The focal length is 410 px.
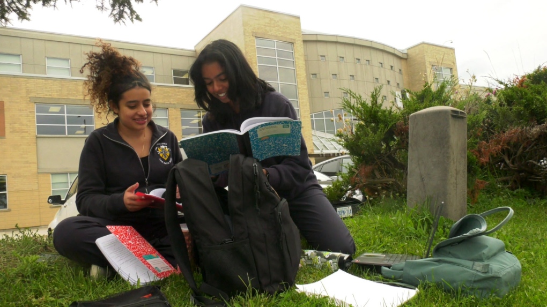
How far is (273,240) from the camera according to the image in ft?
7.41

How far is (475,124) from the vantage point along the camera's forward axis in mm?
5426

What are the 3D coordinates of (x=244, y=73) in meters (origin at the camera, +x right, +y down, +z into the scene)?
(-0.21, -0.58, 3.02)

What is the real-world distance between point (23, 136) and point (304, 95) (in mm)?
17847

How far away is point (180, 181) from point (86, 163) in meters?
1.20

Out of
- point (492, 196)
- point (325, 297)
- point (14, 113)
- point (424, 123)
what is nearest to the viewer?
point (325, 297)

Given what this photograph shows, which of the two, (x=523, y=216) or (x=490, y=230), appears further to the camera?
(x=523, y=216)

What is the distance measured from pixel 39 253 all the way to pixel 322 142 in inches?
1104

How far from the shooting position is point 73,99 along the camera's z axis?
75.3ft

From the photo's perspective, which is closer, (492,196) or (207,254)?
(207,254)

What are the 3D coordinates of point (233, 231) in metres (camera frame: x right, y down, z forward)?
(-0.21, 0.42, 2.21)

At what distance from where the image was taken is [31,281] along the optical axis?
8.68ft

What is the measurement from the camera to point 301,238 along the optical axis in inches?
145

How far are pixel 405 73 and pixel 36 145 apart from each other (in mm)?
34446

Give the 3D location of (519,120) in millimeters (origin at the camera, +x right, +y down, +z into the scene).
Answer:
(3310, -447, 5551)

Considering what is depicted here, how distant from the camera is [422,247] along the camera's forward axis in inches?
128

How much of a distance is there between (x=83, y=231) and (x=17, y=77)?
22847mm

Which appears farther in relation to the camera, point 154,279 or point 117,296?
point 154,279

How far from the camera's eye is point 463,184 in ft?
13.5

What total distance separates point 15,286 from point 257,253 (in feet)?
5.08

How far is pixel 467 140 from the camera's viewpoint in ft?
17.6

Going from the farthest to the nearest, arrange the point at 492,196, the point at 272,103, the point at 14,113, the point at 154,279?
the point at 14,113 → the point at 492,196 → the point at 272,103 → the point at 154,279

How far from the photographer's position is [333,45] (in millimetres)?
37188
